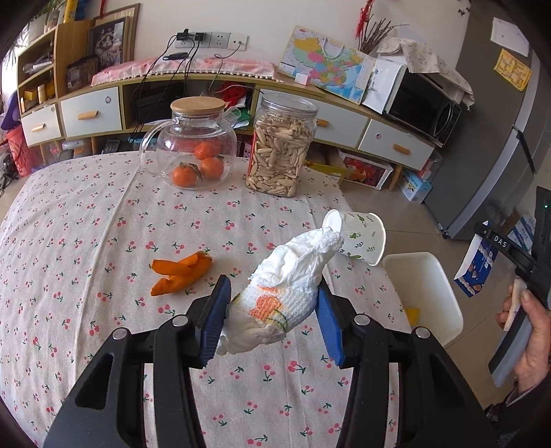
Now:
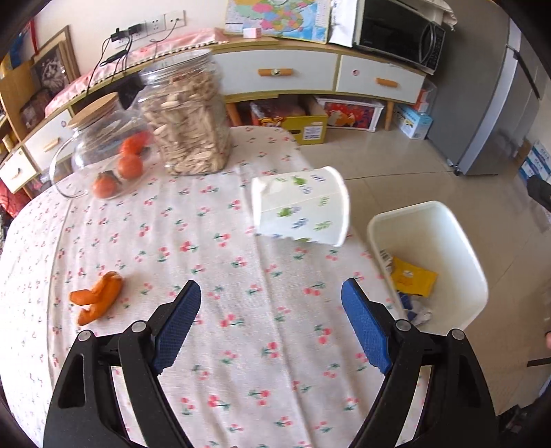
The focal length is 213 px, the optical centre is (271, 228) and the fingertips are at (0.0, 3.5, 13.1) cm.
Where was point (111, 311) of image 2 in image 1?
[191, 286]
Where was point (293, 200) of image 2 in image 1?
[358, 229]
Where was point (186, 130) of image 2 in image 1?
[281, 158]
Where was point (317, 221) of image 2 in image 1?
[368, 246]
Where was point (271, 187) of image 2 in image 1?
[347, 218]
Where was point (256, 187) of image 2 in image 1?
[336, 216]
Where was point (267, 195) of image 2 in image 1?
[345, 222]
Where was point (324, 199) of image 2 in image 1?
[374, 233]
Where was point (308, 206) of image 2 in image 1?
[365, 235]
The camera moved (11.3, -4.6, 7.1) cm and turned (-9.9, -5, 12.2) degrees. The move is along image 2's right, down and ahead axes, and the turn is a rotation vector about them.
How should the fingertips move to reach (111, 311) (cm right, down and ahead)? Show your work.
Match in image 1: (191, 286)
Lens distortion: too large to triangulate
Depth ≈ 16.4 cm
Right of the camera ≈ -16.9 cm
Down from the camera ≈ 8.7 cm
From the fingertips = (right, down, depth) − fingertips = (-16.9, 8.7, 16.4) − (0.0, 3.5, 13.1) = (-16.9, 5.2, 3.3) cm
Between the fingers? no
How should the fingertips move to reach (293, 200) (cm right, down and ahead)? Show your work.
Match in image 1: (358, 229)
Lens distortion: too large to triangulate
Depth ≈ 17.9 cm
Right of the camera = (x − centre x) × depth / focal length = (293 − 271) × 17.9 / 213 = 1.8 cm
Down from the camera = (y − centre y) × depth / focal length = (200 − 228) × 17.9 / 213 = -2.4 cm
From the fingertips = (right, down, depth) − fingertips = (1.8, -2.4, 17.9) − (0.0, 3.5, 13.1) = (1.8, -5.9, 4.8) cm
Between the fingers? no
